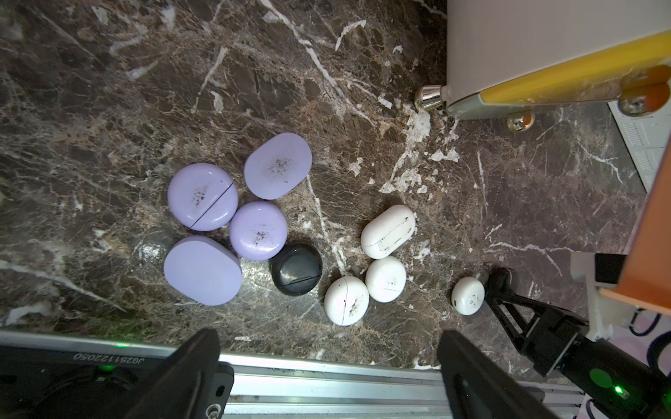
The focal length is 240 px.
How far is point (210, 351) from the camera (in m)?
0.089
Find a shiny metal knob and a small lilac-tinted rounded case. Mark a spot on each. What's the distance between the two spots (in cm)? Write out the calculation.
Shiny metal knob: pixel (520, 119), depth: about 23.0 cm
Small lilac-tinted rounded case: pixel (257, 229), depth: about 19.5 cm
Difference in the image plane: about 26.7 cm
Depth difference = 23.0 - 19.5 = 3.5 cm
Straight-line distance = sqrt(difference in the image plane^2 + depth difference^2) = sqrt(26.7^2 + 3.5^2) = 26.9 cm
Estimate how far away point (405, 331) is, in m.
0.307
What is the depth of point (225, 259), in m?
0.187
